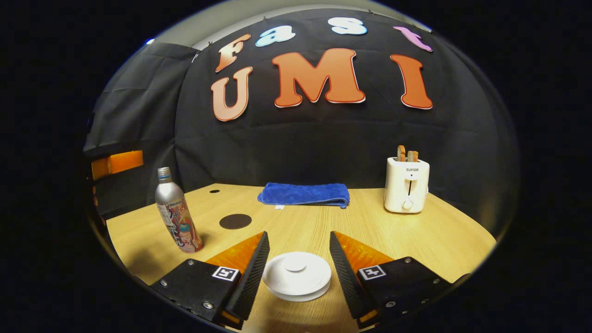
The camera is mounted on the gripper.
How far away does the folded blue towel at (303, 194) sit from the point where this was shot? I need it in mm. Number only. 527
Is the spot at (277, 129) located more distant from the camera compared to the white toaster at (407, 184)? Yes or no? Yes
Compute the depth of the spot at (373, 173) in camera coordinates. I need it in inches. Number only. 20.7
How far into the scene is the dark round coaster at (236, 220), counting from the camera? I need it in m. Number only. 0.385
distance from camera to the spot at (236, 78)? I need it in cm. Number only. 58.0
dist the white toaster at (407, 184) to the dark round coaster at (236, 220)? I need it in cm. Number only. 48.4
